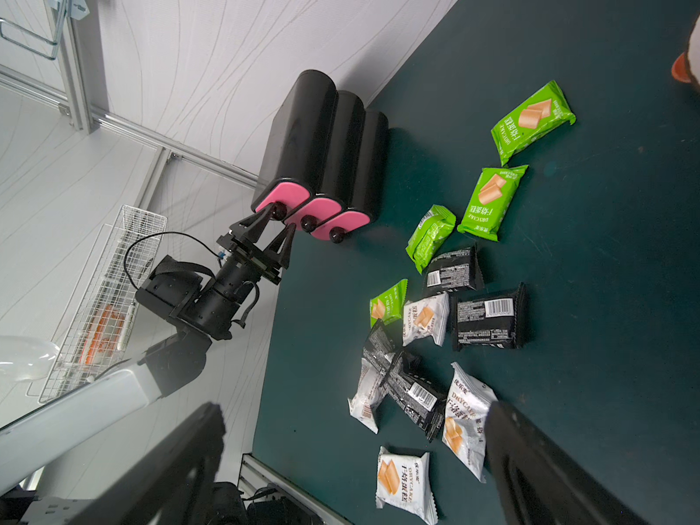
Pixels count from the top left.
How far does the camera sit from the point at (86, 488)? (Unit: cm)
Roughly 65.0 centimeters
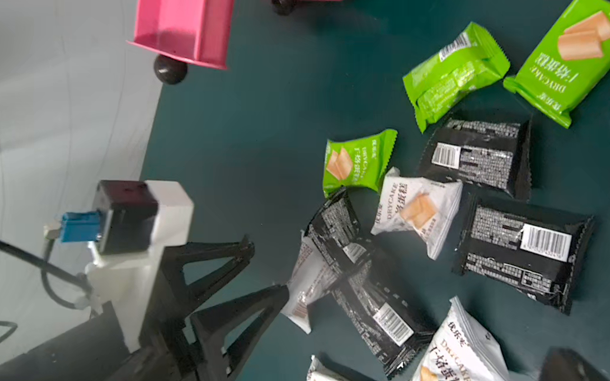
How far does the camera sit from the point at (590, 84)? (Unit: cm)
Roughly 22.7 centimeters
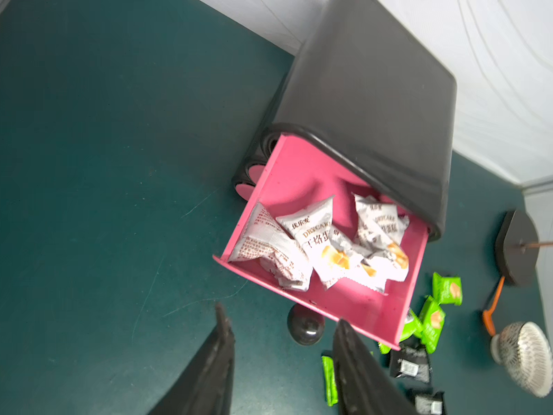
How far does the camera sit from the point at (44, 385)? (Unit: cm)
Roughly 22.6 centimeters
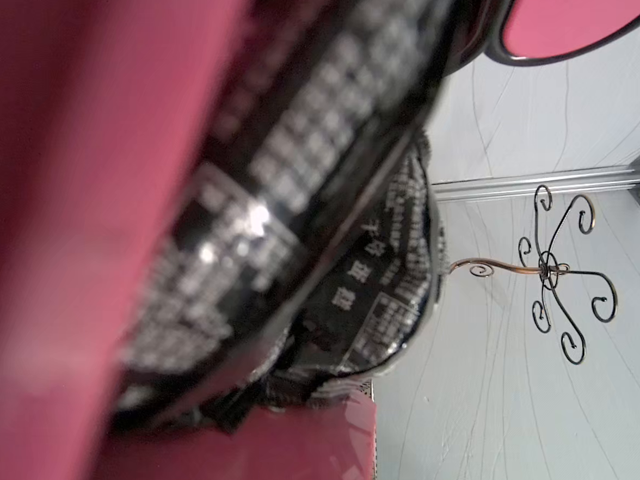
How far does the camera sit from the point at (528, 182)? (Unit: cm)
Roughly 81.1 centimeters
